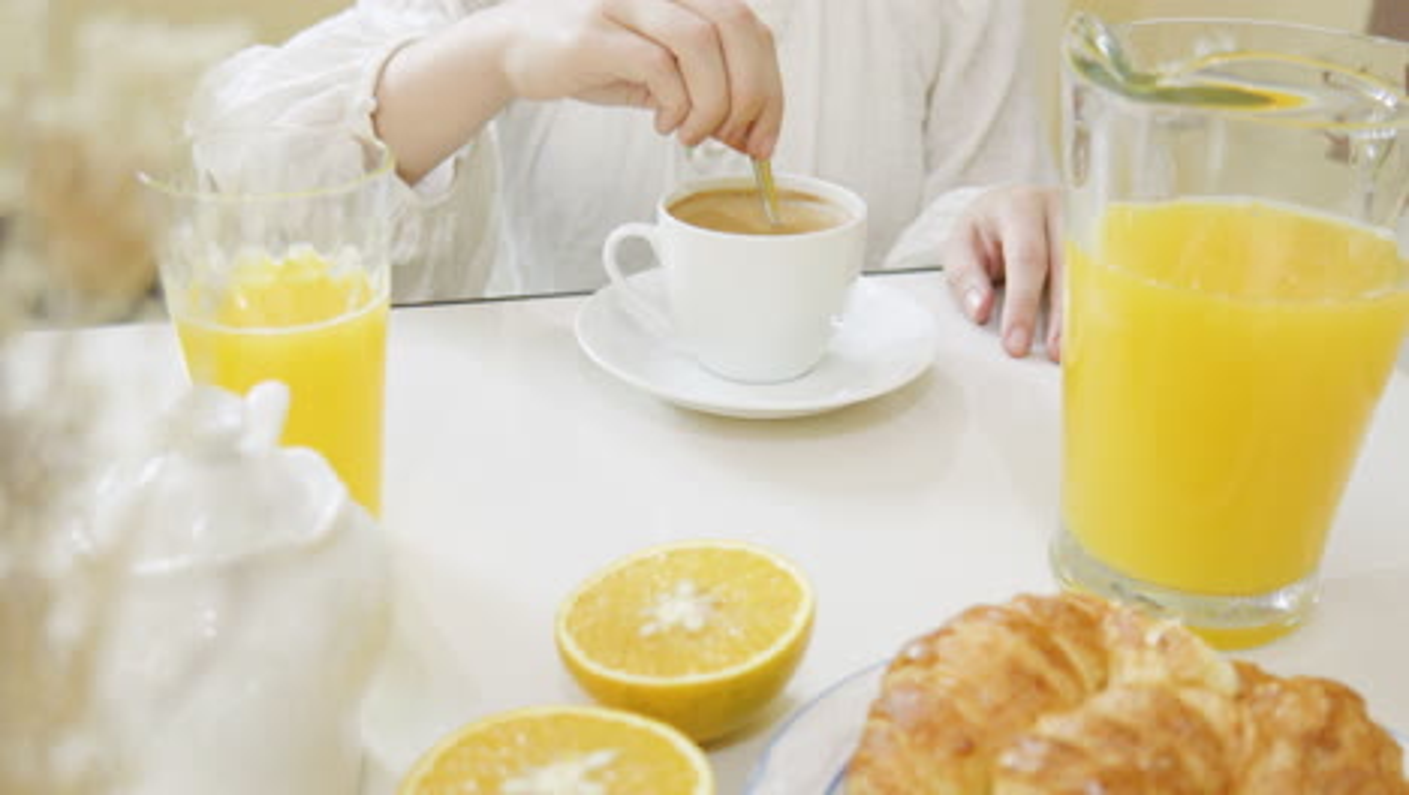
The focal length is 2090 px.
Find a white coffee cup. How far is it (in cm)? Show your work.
Pixel: (748, 284)
Opposite edges: (621, 293), (859, 272)
Apparent span = √((859 − 621)² + (293 − 272)²) = 239 px
Physical span ≈ 9.7 cm
Depth = focal length × physical span ÷ apparent span = 2090 × 9.7 ÷ 239 = 84.8 cm
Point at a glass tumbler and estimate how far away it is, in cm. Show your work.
Pixel: (287, 278)
Opposite edges: (239, 130), (368, 510)
Apparent span = √((368 − 239)² + (510 − 130)²) = 401 px
Physical span ≈ 13.7 cm
Depth = focal length × physical span ÷ apparent span = 2090 × 13.7 ÷ 401 = 71.4 cm
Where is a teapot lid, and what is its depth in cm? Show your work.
Pixel: (218, 486)
Opposite edges: (97, 516), (326, 462)
Apparent span = √((326 − 97)² + (516 − 462)²) = 235 px
Physical span ≈ 6.2 cm
Depth = focal length × physical span ÷ apparent span = 2090 × 6.2 ÷ 235 = 55.1 cm
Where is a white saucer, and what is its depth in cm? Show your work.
Pixel: (829, 386)
Opposite edges: (588, 353), (931, 356)
Apparent span = √((931 − 588)² + (356 − 353)²) = 343 px
Physical span ≈ 14.5 cm
Depth = focal length × physical span ÷ apparent span = 2090 × 14.5 ÷ 343 = 88.4 cm
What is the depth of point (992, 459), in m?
0.82
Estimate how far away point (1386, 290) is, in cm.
67.3
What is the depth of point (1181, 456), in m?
0.69
